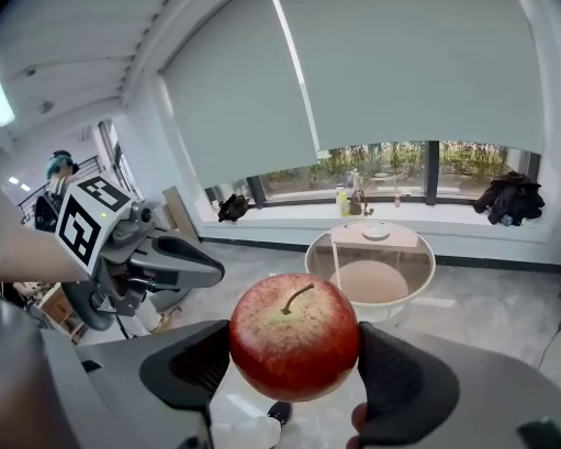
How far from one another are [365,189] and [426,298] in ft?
3.49

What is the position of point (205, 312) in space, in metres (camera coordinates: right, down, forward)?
(-0.701, 0.795, 1.341)

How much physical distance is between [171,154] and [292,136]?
5.675 ft

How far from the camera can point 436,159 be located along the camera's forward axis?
0.88m

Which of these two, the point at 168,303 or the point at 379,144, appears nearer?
the point at 379,144

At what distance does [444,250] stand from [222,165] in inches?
92.78

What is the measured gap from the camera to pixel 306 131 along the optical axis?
4.155 feet

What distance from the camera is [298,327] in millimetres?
66

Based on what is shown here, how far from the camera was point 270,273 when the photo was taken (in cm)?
156.4

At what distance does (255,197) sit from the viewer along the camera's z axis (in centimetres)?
198.9

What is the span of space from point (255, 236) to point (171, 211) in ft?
6.36

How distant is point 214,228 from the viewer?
235.1 cm

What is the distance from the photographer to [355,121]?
1052 mm

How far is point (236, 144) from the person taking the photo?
1.67m

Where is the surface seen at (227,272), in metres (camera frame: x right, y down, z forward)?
(-0.600, 0.538, 1.784)

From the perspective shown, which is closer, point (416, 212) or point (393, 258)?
point (393, 258)

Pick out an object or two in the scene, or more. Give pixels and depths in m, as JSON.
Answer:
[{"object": "plate", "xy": [376, 232], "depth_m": 0.849}, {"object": "red apple", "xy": [295, 335], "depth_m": 0.064}]

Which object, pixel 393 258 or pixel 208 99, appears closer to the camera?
pixel 393 258
